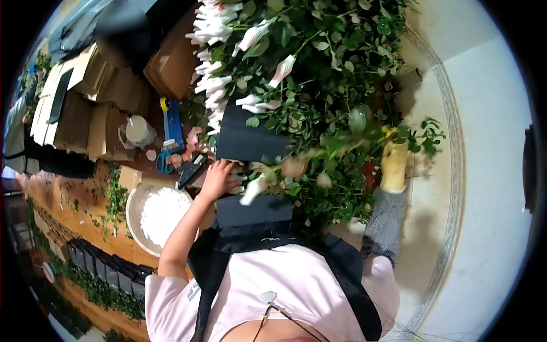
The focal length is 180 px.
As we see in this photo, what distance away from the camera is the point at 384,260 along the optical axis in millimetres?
256

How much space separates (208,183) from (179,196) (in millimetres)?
777

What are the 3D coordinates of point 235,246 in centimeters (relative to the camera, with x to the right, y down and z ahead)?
(-5.9, 13.2, 27.6)

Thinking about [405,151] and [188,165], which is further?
[188,165]

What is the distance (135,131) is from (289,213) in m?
0.549

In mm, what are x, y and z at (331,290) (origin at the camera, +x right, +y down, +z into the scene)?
(86, 169, 192)

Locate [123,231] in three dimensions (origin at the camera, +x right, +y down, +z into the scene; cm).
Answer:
(-130.8, 55.6, 107.9)

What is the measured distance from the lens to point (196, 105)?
0.630m

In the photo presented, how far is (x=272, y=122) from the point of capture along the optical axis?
59.8 centimetres

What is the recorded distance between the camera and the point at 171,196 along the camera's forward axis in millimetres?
1081

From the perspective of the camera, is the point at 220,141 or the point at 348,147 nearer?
the point at 348,147

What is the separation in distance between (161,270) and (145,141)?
0.404m

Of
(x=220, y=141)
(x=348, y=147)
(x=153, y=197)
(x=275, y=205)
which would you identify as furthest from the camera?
(x=153, y=197)

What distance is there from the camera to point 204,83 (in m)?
0.485

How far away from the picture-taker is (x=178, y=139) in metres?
0.579

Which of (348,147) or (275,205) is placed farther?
(275,205)

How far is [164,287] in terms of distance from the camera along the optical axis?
0.734ft

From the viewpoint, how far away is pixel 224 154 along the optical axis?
1.863 feet

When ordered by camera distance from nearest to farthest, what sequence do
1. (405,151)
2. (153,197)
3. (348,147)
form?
1. (348,147)
2. (405,151)
3. (153,197)

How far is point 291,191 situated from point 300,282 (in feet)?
1.302

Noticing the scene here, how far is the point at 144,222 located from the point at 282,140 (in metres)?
1.149

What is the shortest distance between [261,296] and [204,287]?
0.078 metres

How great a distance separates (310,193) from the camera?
2.140 feet
